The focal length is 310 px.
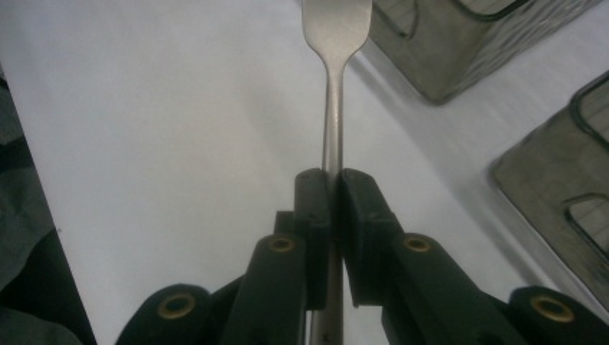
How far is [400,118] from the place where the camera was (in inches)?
7.92

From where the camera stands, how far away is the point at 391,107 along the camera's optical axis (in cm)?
20.4

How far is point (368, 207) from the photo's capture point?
3.17 inches

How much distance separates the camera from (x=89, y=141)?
22.6cm

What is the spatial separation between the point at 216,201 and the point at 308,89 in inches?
3.84

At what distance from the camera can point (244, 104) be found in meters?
0.218

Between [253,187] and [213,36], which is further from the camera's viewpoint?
[213,36]

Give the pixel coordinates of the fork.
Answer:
[332,86]

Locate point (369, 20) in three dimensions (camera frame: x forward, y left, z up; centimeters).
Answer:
(12.2, -2.6, 6.0)

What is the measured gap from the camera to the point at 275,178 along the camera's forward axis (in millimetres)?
201

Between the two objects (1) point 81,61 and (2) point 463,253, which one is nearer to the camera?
(2) point 463,253

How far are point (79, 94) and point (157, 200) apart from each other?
0.375 feet

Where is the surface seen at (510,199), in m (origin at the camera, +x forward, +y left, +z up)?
(0.174, -0.117, -0.014)

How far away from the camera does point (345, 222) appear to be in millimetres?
89

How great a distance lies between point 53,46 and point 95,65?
0.047m

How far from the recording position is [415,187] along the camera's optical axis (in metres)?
0.188
